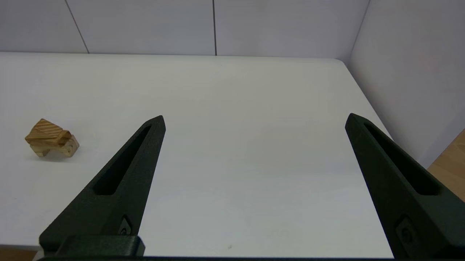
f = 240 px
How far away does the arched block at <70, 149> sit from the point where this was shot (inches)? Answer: 16.8
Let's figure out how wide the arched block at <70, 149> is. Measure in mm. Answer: 80
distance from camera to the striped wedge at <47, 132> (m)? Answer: 0.412
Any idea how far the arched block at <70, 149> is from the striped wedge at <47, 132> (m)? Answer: 0.045
